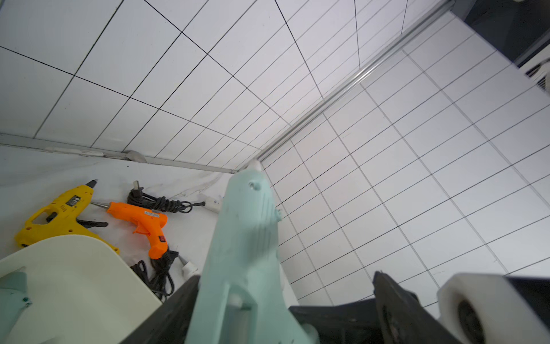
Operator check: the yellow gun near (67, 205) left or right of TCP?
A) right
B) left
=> B
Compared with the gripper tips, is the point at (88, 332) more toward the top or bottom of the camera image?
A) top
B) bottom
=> B
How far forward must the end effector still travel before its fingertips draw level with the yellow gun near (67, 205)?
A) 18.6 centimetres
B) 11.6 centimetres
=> A
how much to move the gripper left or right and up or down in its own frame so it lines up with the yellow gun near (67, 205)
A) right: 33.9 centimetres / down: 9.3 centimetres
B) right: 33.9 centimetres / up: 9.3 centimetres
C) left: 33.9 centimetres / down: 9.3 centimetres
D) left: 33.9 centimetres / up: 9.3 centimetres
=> C
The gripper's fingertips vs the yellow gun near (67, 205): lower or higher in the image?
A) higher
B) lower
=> B
